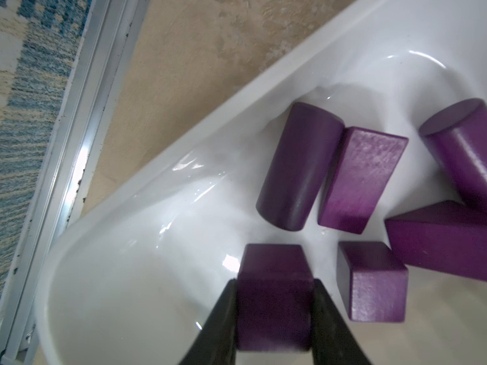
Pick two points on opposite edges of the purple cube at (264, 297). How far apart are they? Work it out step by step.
Actual span ≈ 2.8 cm
Edges: (236, 297), (311, 299)
Span in pixels = √((311 − 236)² + (299 − 297)²) = 75 px
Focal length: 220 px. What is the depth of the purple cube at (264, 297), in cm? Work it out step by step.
Depth = focal length × actual span ÷ span in pixels = 220 × 2.8 ÷ 75 = 8.2 cm
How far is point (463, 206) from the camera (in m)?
0.12
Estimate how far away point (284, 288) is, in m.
0.08
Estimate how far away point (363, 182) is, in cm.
11.7
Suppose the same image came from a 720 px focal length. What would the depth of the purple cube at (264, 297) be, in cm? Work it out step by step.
Depth = focal length × actual span ÷ span in pixels = 720 × 2.8 ÷ 75 = 26.9 cm
